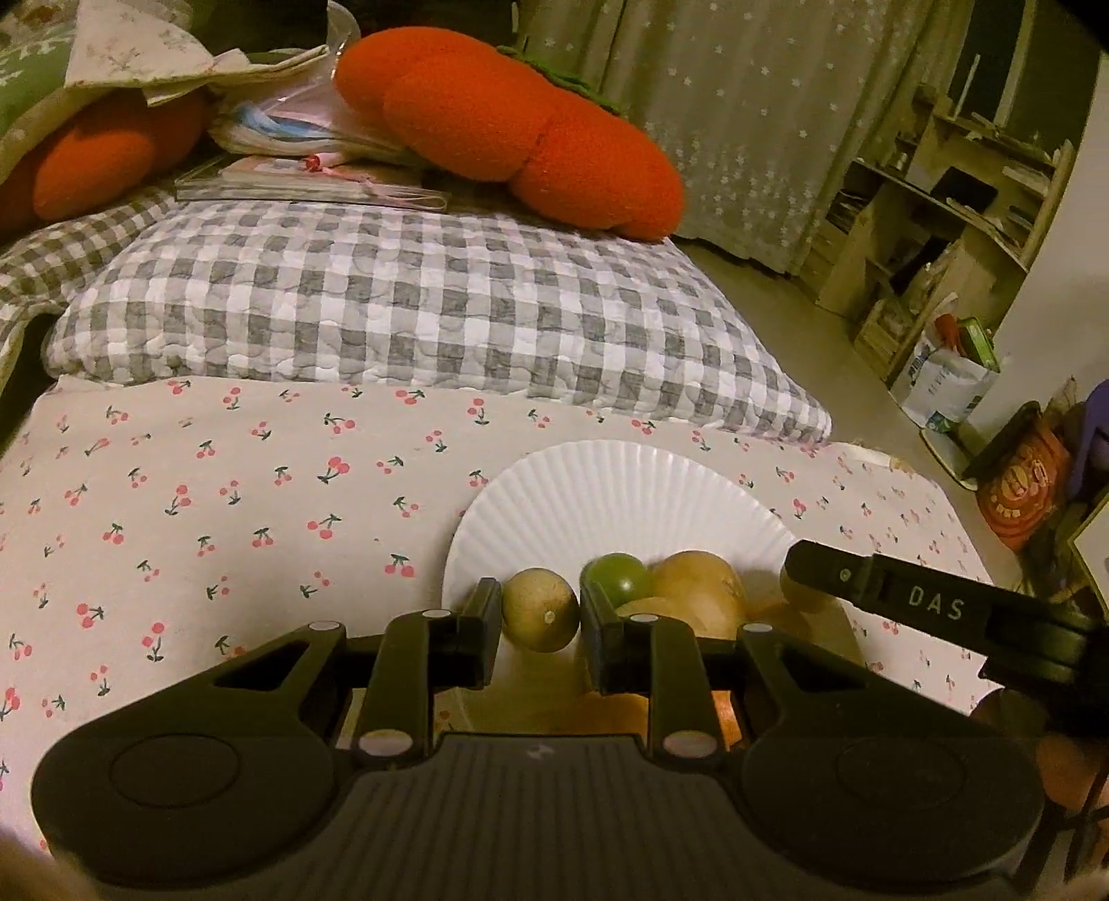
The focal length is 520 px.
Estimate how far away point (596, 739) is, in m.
0.06
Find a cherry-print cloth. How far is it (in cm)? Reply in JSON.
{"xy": [179, 524], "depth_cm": 20.3}
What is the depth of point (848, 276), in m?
1.80
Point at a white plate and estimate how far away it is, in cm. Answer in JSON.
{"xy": [568, 504], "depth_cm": 22.4}
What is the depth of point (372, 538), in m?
0.23
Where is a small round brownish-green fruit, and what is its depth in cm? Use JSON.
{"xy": [622, 576], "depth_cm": 20.2}
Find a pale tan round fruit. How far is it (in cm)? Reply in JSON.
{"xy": [537, 599], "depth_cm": 13.9}
